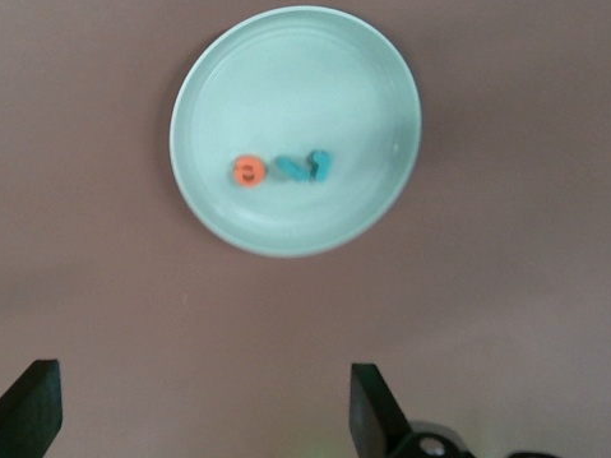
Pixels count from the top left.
Is the green plate at (304, 78) further left than the gripper is? Answer yes or no.
no
Which vertical way does the arm shift, in its camera's picture, to aim straight at the green plate at (304, 78)?
up
What's the depth to the green plate at (304, 78)? Roughly is fine. Say it as you would aloud.
three hundred eighty-six millimetres
